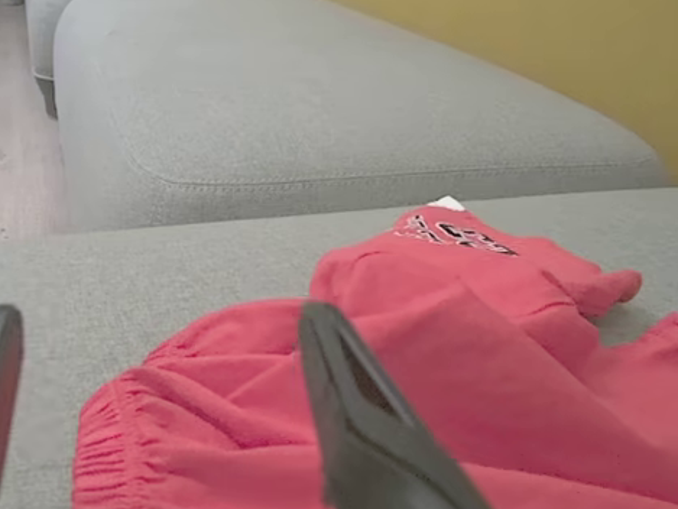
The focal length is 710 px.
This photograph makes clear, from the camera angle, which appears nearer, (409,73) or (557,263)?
(557,263)

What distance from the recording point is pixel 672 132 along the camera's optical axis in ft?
2.75

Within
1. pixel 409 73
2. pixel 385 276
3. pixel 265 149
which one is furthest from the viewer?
pixel 409 73

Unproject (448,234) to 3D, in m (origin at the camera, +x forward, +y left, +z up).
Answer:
(0.350, -0.049, 0.009)

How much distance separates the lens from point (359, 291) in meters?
0.26

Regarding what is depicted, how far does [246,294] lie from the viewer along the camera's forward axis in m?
0.34

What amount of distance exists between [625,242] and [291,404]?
30.0cm

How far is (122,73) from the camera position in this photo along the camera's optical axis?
0.83 m

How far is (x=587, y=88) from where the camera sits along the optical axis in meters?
0.94

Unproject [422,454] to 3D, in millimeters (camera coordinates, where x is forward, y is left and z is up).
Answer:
(83, -9, -22)

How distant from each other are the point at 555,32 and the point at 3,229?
2.900 feet

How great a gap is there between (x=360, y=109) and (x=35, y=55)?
4.060ft

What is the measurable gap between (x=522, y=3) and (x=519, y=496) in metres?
0.96

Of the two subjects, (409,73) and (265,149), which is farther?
(409,73)

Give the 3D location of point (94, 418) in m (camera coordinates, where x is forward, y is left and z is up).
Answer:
(0.184, 0.066, -0.045)

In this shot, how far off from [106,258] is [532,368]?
0.23 m

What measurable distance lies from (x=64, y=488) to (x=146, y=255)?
17.6cm

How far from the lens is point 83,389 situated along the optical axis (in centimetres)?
25.7

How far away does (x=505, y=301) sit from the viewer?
27.5 cm

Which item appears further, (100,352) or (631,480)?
(100,352)

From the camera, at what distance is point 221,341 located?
0.825 ft

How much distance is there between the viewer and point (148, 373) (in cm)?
19.8

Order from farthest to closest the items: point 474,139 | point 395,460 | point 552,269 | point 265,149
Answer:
point 474,139, point 265,149, point 552,269, point 395,460
